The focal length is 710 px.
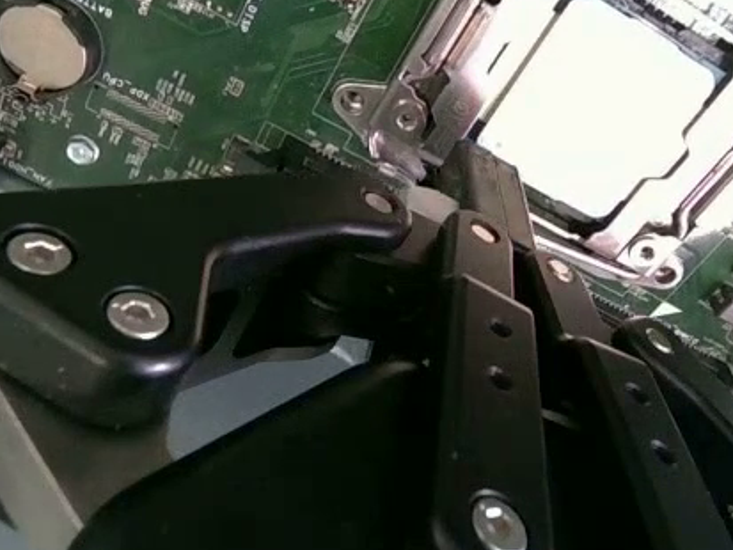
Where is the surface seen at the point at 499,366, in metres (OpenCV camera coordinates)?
(0.016, 0.011, 0.084)

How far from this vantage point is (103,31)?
0.162m

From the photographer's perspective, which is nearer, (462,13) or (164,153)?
(462,13)

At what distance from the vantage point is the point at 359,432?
0.077m

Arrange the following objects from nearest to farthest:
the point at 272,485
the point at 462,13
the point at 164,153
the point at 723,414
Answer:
the point at 272,485 → the point at 723,414 → the point at 462,13 → the point at 164,153

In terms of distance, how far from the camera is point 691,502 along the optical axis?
7.5 centimetres

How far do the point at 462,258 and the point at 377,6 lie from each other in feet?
0.240

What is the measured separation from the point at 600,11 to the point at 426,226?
6.1cm

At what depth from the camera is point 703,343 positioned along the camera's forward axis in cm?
19.4

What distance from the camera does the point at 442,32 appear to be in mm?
147

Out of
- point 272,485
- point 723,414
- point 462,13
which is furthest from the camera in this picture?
point 462,13

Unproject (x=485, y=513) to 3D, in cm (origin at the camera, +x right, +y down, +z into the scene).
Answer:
(1.1, 2.1, 6.4)

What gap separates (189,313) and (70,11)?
112 mm

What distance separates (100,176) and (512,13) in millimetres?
111

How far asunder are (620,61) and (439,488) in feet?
0.366

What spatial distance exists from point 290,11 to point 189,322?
0.101 metres

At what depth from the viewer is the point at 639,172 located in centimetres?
15.9

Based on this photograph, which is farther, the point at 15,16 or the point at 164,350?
the point at 15,16

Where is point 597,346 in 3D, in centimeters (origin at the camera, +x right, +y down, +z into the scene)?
(3.2, 1.0, 9.7)

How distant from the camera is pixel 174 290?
7.8 centimetres

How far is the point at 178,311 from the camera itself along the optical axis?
0.076 metres

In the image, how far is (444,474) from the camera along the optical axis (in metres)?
0.066
